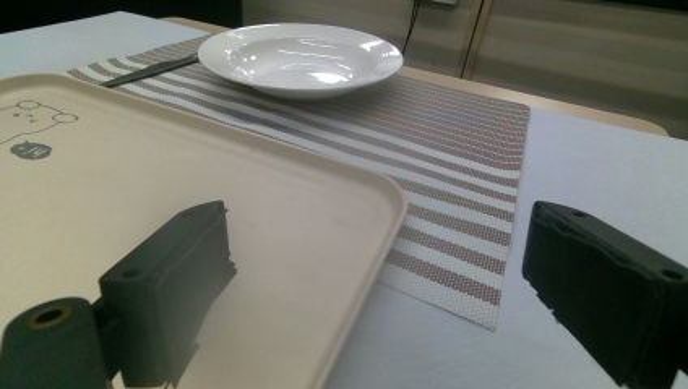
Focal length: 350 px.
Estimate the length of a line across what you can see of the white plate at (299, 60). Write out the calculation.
Physical size ≈ 20.0 cm
Edge pixels: (202, 61), (401, 61)
Size in the image = 401 − 202 = 199 px
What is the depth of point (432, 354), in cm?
15.8
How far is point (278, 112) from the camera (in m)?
0.325
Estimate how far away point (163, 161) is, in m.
0.254
